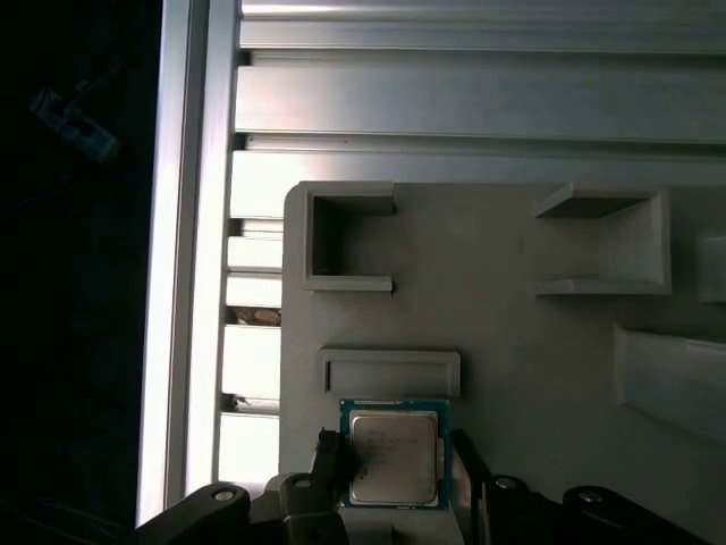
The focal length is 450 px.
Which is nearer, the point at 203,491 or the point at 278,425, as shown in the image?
the point at 203,491

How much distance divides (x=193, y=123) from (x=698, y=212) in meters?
0.23

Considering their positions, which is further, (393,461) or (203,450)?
(203,450)

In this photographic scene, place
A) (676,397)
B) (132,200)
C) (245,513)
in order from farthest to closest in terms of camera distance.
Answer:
(132,200)
(676,397)
(245,513)

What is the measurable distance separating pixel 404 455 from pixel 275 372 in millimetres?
76

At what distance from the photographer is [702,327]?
0.18m

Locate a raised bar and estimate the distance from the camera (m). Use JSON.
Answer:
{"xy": [391, 370], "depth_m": 0.183}

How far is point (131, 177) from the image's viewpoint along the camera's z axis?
104.4 cm

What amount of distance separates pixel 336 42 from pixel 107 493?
1.18m

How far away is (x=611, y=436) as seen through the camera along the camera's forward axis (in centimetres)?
18.6

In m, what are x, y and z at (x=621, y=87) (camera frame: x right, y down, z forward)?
(0.115, -0.086, 0.197)

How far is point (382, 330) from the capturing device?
192mm

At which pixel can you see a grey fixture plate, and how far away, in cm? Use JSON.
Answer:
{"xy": [511, 342], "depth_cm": 18.9}

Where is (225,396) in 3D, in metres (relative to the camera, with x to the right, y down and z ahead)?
(-0.062, 0.053, 0.204)

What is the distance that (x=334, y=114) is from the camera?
20.4cm

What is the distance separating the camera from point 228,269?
20.5 cm

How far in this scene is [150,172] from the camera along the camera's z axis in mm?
1042

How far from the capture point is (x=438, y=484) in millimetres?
148

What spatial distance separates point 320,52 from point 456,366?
6.02 inches

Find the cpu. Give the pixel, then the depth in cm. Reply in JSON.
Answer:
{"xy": [394, 458], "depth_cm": 14.9}
